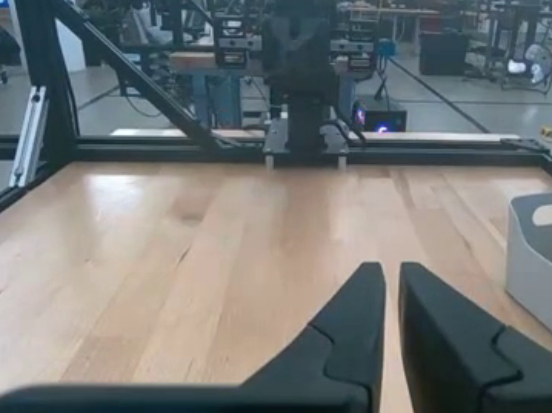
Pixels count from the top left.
Is pixel <186, 151> further back in the scene than pixel <409, 79>?
Answer:
No.
Out of pixel <503, 370> and pixel <189, 188>, which is closer in?
Answer:
pixel <503, 370>
Tell me how far into the scene pixel <474, 51> sits, measured from the camera. Report lengths in inches. Digits only.
Answer:
154.0
How far off is pixel <100, 375> from pixel <528, 16> (inches)? Digits only.
Answer:
170.4
depth of pixel <528, 16>
Report lengths in inches. Digits only.
Answer:
147.6
Depth of pixel <100, 375> from the viewer (inches)? Digits only.
Answer:
13.6
Give me the direct distance from pixel <186, 151> to pixel <189, 188>. Report lengths in inches. Digits only.
Answer:
4.6
Report the point-to-point distance between pixel <503, 370> and pixel <474, 51>. Report lengths in inches. Digits only.
Answer:
171.7
